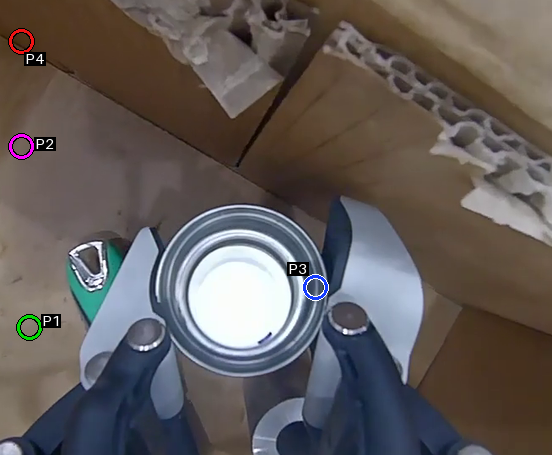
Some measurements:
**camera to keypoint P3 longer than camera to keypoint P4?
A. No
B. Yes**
A

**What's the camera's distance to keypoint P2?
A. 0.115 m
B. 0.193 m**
B

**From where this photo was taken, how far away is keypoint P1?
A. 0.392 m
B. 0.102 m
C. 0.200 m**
C

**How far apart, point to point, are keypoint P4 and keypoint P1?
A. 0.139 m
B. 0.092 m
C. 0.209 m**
A

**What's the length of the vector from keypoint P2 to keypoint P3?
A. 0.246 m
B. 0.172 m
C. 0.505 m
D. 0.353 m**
B

